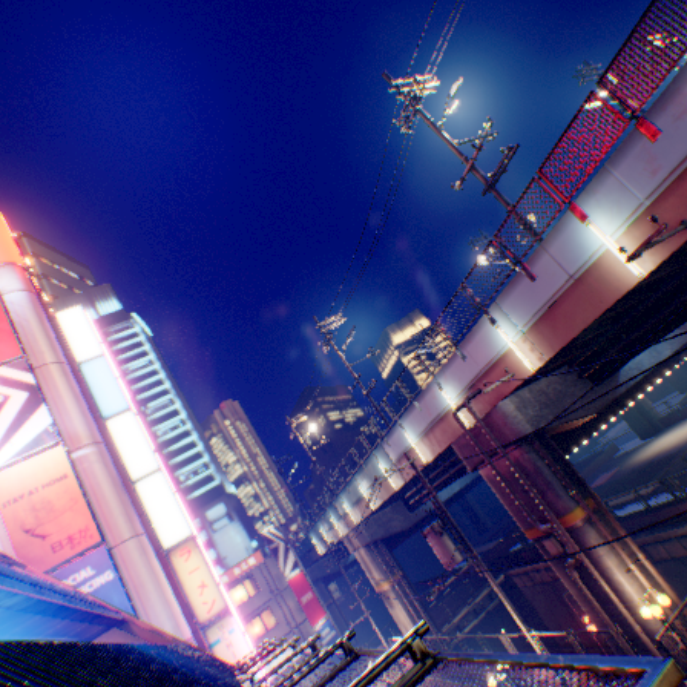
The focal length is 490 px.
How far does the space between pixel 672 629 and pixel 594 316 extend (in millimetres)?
9303

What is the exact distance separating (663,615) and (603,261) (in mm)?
11443

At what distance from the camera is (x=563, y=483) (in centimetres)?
1631

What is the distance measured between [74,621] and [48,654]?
10.9m

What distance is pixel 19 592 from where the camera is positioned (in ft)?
22.7

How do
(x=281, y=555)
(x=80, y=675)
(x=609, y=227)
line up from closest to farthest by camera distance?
(x=80, y=675) → (x=609, y=227) → (x=281, y=555)

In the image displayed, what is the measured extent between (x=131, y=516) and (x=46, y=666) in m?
20.8

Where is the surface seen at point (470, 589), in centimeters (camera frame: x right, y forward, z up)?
(978, 3743, -1869)

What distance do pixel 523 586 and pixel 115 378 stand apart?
106 feet

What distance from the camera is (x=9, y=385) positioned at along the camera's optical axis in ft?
71.3

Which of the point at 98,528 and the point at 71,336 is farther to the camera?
the point at 71,336

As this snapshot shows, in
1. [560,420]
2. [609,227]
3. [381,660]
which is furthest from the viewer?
[560,420]

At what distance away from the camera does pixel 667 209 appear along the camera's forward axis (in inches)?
410

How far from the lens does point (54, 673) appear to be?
2431 millimetres

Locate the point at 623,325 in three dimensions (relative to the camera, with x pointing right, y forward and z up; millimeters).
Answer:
(9363, 15836, 598)

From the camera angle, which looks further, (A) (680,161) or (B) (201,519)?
(B) (201,519)

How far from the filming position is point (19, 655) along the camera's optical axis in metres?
2.45

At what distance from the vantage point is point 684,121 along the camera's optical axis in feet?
31.0

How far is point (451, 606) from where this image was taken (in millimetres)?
39243

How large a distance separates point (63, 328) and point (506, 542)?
3967 cm

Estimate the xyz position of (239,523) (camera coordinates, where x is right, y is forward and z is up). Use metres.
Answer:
(-14.47, 71.79, -25.65)

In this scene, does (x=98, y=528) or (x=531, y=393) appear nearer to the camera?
(x=531, y=393)

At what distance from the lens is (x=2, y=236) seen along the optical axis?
26352 millimetres
